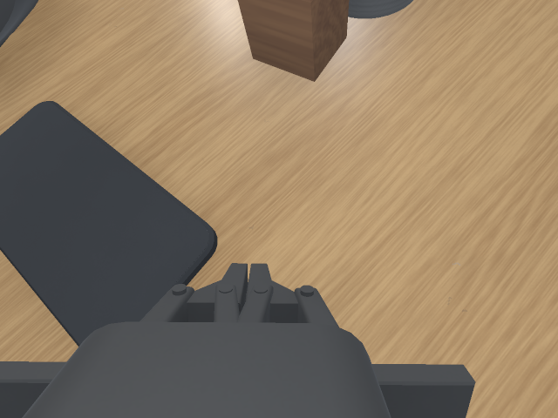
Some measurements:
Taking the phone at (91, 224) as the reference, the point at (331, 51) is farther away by 1.0 in.
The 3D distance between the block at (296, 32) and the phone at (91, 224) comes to 5.4 in.
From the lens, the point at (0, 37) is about 9.0 in away.
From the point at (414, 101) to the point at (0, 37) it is 11.1 in.
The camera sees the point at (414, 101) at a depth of 6.6 in.
